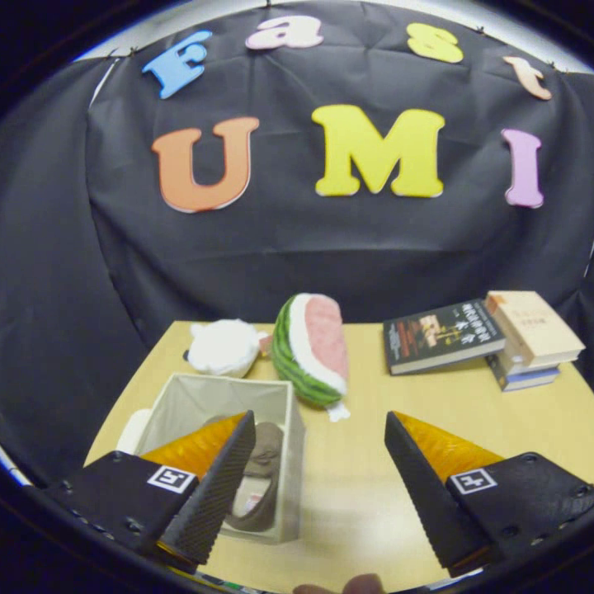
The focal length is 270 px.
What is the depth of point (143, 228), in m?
0.67
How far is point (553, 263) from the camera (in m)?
0.73
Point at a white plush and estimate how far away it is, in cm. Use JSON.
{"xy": [223, 351], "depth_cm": 49.7}
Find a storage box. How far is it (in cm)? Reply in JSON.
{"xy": [197, 397], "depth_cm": 37.6}
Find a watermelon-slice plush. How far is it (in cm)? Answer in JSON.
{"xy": [308, 347], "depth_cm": 46.6}
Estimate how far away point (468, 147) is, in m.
0.56
